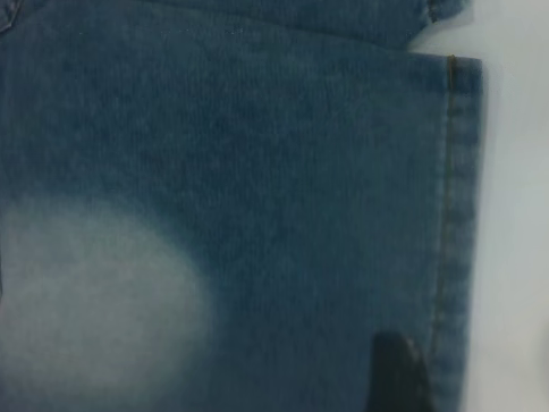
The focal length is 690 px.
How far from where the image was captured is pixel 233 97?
34.0cm

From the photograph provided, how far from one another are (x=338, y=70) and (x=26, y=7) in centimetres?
20.1

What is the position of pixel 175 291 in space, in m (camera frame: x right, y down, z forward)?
(-0.049, 0.042, 0.340)

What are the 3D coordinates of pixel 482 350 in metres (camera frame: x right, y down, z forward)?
(0.089, 0.062, 0.295)

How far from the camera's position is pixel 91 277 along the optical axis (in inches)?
14.10

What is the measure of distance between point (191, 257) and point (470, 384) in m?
0.141

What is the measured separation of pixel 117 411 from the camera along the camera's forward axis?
0.343m

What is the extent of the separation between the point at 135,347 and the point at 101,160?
0.097 m

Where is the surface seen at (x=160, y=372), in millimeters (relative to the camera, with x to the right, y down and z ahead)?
(-55, 80, 337)

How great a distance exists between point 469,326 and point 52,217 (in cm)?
21.8

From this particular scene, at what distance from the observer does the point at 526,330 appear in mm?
289

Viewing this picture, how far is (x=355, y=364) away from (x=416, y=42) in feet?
0.497

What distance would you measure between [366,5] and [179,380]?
0.202 meters

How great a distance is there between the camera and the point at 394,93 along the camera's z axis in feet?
1.039

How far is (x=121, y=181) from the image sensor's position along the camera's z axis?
354mm

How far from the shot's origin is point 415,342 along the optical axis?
0.297 meters

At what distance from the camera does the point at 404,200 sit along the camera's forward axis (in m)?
0.310

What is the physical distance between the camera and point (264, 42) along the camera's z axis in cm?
34.0
